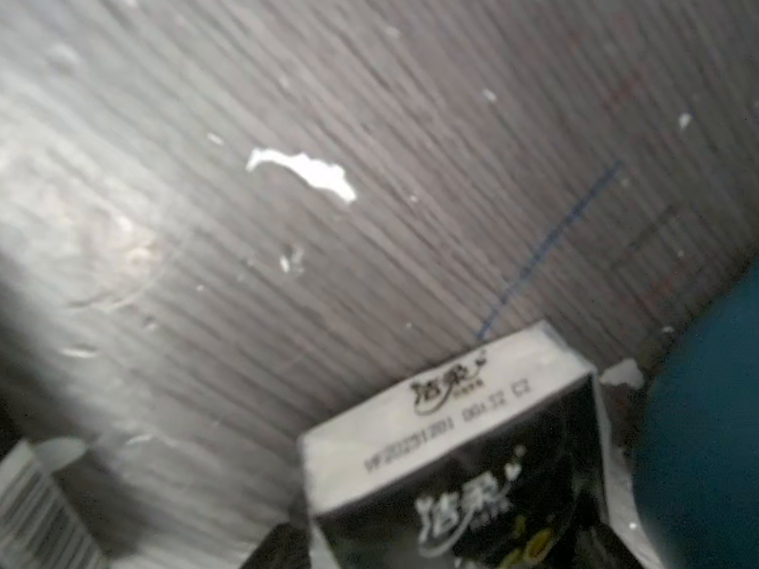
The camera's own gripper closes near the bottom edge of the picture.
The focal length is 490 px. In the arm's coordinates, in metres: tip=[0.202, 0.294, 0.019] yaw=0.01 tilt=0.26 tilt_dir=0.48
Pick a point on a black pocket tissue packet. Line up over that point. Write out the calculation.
Black pocket tissue packet: at (456, 494)
Spot straight below the gripper: (455, 546)
Gap right in the image ≈ -0.003 m
Gap up in the image ≈ 0.023 m
Image right, in the arm's axes = (cos(yaw), sin(yaw)) = (cos(0.01), sin(0.01)) = (1.000, 0.010)
Image up, in the arm's axes = (-sin(yaw), cos(yaw)) = (-0.010, 1.000)
Move = gap right × image right + gap up × image up = -0.003 × (1.000, 0.010) + 0.023 × (-0.010, 1.000) = (-0.003, 0.023) m
New position = tip + move = (0.202, 0.294) + (-0.003, 0.023) = (0.199, 0.317) m
Distance to move = √((-0.003)² + 0.023²) = 0.023 m
Lined up before moving (within 0.02 m)? 0.023 ≥ 0.02, so no
